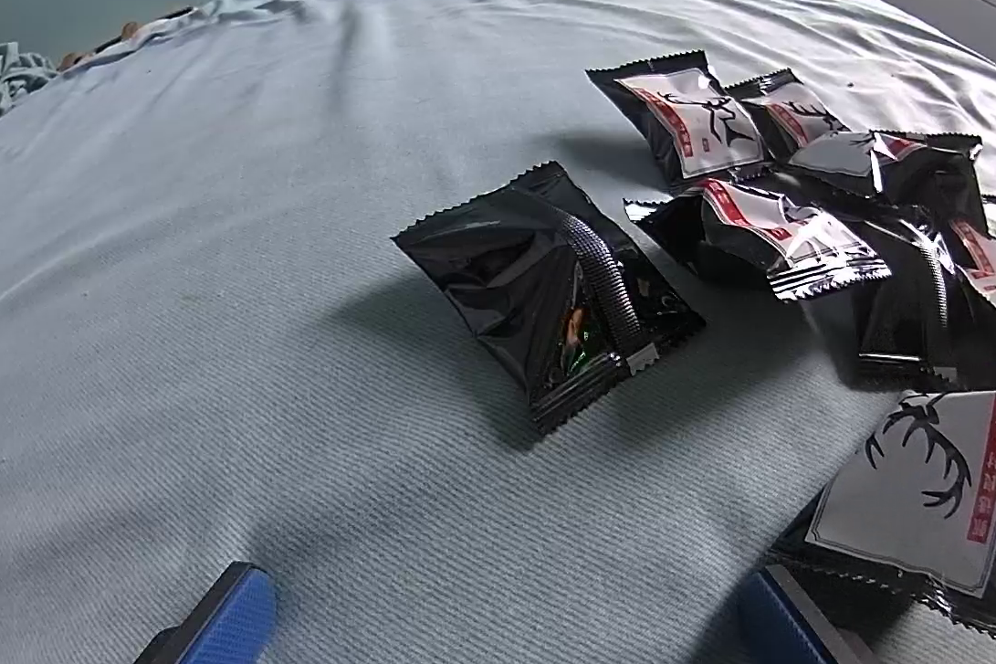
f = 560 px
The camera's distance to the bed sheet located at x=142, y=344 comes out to 15.5 cm.
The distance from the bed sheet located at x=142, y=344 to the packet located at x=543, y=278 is 13.0 cm.
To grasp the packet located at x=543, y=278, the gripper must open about 4.8 cm.
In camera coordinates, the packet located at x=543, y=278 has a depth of 13.8 cm.
